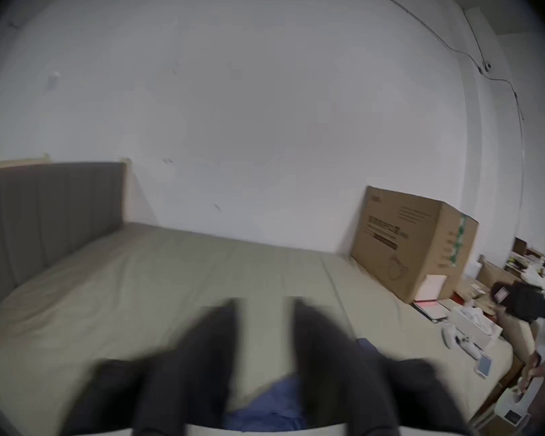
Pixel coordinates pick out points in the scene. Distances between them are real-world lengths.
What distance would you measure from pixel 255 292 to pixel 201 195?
26.02 inches

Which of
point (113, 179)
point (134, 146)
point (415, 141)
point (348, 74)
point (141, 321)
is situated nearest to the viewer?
point (141, 321)

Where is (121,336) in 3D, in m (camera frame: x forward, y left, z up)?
(0.286, 0.338, -0.269)

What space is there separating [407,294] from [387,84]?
4.603 ft

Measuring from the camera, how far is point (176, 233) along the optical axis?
98.0cm

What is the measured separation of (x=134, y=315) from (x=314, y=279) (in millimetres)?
708

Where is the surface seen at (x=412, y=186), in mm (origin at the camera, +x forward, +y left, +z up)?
(1270, -1129, 257)

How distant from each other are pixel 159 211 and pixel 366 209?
130.9 centimetres

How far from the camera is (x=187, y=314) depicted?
1.443 ft

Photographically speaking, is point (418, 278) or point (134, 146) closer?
point (418, 278)

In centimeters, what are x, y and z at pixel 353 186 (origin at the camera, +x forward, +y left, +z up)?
(118.4, -53.0, 20.7)

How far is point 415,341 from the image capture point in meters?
0.444

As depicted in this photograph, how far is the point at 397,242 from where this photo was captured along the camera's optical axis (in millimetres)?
867

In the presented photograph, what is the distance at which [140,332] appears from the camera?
0.324 m

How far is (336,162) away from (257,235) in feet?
2.191

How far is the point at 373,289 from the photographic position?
0.810 meters

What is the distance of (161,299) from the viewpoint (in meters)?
0.464

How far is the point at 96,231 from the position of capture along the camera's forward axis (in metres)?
0.650

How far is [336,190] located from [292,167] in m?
0.323

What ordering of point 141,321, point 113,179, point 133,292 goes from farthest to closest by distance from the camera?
point 113,179, point 133,292, point 141,321

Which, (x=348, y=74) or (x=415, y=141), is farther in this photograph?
(x=415, y=141)

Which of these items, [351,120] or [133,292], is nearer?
[133,292]

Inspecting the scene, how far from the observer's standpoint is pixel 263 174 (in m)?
1.072
